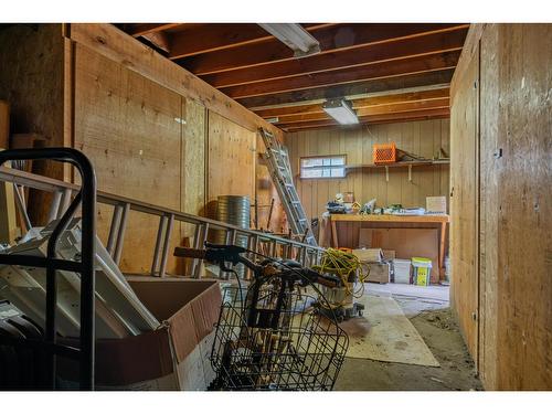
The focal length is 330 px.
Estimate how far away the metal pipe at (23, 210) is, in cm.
189.4
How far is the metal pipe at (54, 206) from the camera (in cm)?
183.8
